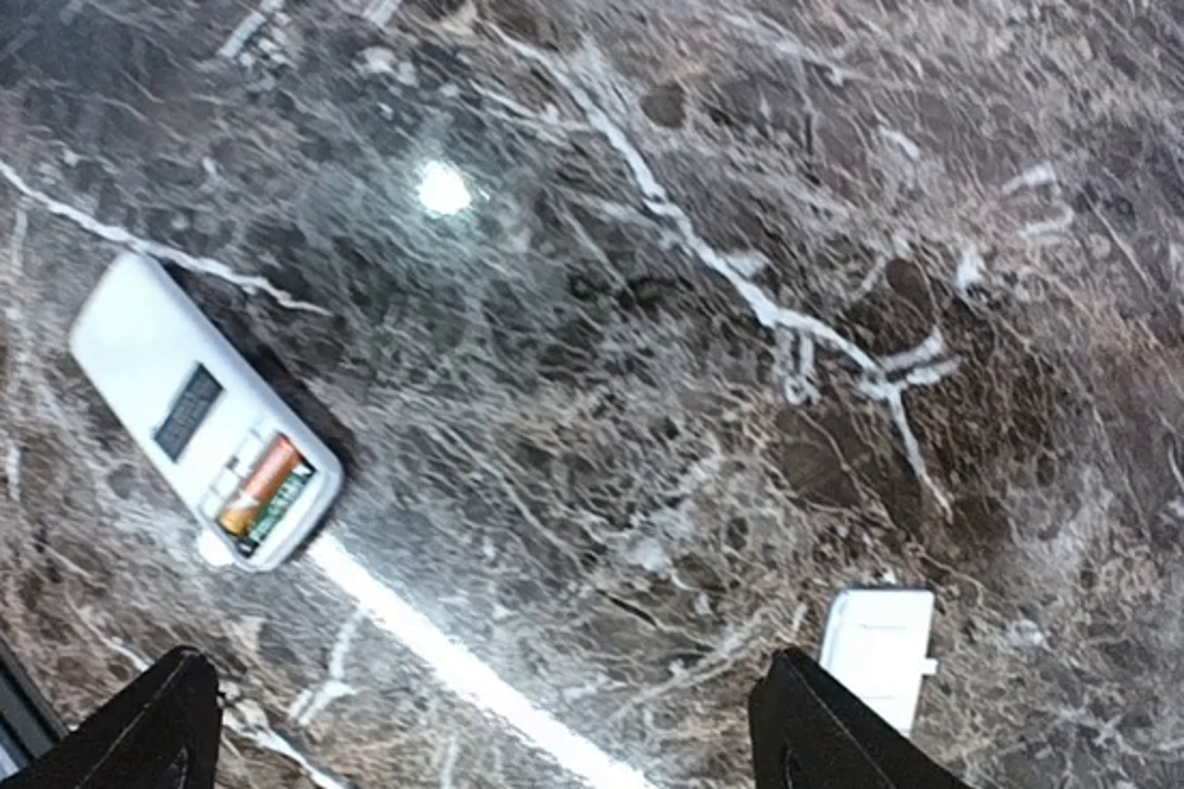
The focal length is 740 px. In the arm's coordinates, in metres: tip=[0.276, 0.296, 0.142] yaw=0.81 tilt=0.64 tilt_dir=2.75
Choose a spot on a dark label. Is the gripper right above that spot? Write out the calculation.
Dark label: pixel (202, 391)
Spot straight below the gripper: (602, 548)
Error right in the image ≈ -0.139 m
Error up in the image ≈ 0.052 m
Image right, in the arm's axes = (cos(yaw), sin(yaw)) = (cos(0.81), sin(0.81)) = (0.689, 0.724)
Image up, in the arm's axes = (-sin(yaw), cos(yaw)) = (-0.724, 0.689)
Move = error right × image right + error up × image up = -0.139 × (0.689, 0.724) + 0.052 × (-0.724, 0.689) = (-0.133, -0.065) m
Goal = tip + move = (0.276, 0.296) + (-0.133, -0.065) = (0.143, 0.231) m
Length of the move = √((-0.133)² + (-0.065)²) = 0.148 m
Lined up (within 0.02 m)? 0.148 ≥ 0.02, so no
